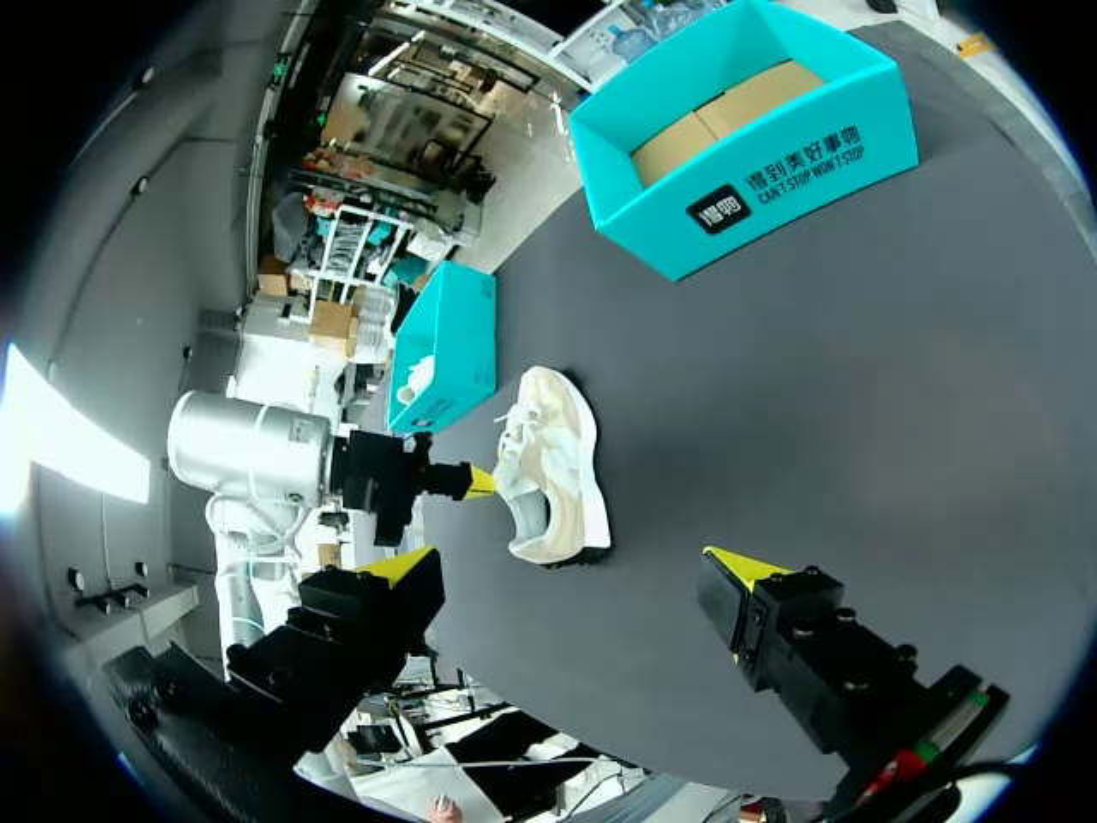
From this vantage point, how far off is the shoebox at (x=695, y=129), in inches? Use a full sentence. Looking through the camera, the shoebox at (x=695, y=129) is about 15.2 in away.
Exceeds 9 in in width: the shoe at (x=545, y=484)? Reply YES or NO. NO
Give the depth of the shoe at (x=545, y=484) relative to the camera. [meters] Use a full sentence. In camera coordinates, the shoe at (x=545, y=484) has a depth of 0.425 m.
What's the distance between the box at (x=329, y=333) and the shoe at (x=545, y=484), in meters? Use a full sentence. The actual distance between the box at (x=329, y=333) and the shoe at (x=545, y=484) is close to 2.852 m.
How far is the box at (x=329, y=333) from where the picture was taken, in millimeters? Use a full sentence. From the lens, the box at (x=329, y=333) is about 2371 mm away.
